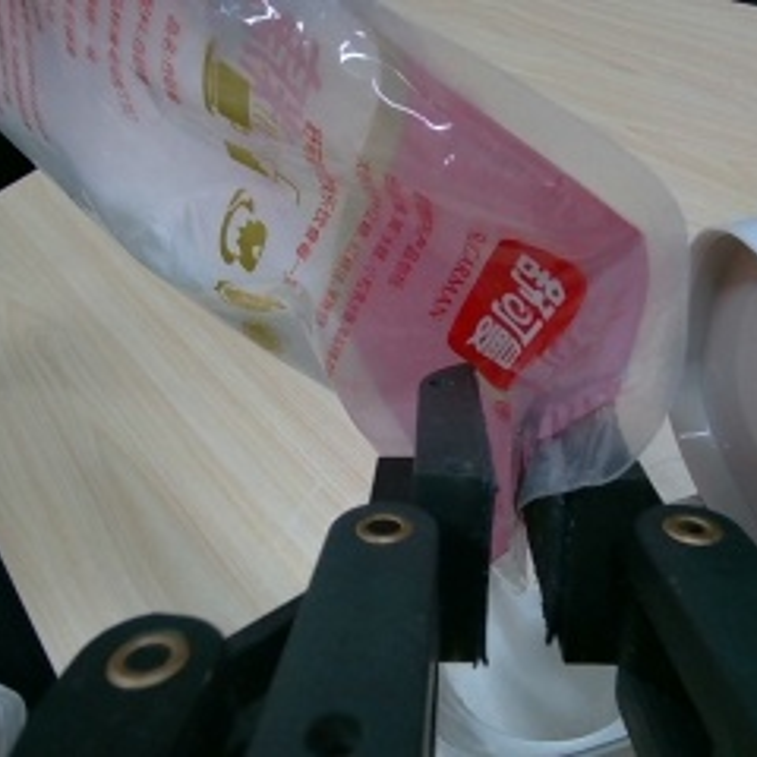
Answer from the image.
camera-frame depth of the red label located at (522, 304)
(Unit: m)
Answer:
0.096 metres
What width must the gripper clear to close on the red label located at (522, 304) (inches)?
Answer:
0.6 inches
